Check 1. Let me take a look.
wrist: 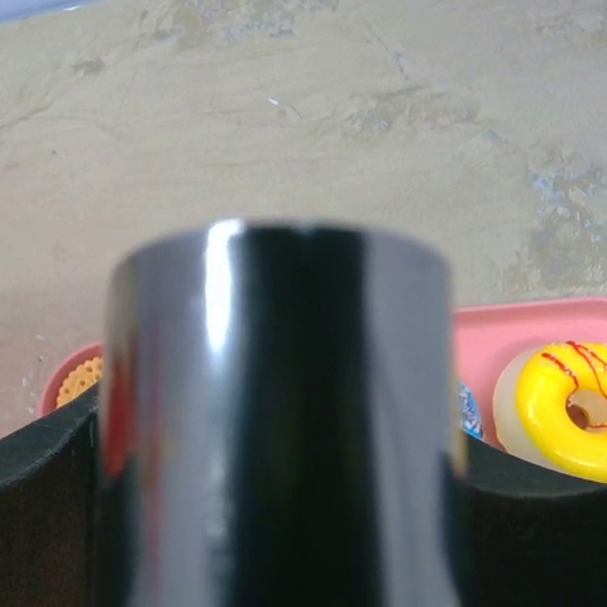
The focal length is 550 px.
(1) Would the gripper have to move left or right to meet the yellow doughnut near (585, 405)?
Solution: Right
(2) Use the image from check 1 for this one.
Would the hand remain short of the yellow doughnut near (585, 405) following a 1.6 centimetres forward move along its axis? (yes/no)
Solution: Yes
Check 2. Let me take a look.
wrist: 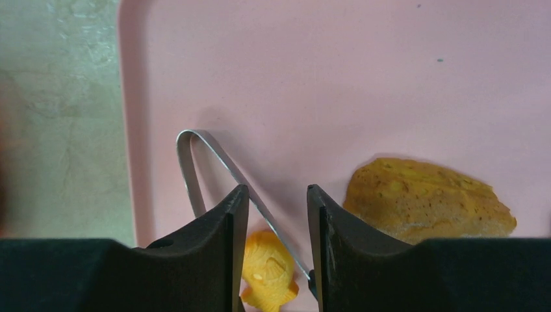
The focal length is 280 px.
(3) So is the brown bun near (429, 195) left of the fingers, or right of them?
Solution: Right
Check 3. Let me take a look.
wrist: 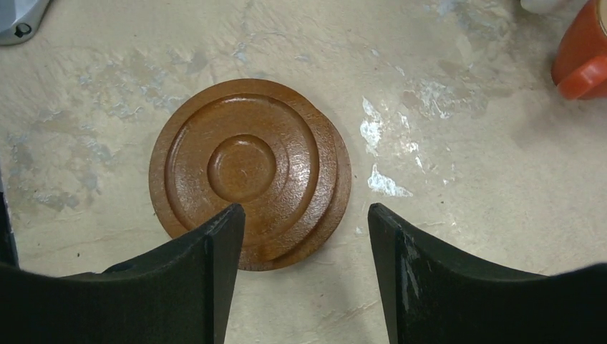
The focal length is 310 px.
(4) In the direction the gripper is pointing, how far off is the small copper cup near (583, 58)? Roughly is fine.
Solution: 8 centimetres
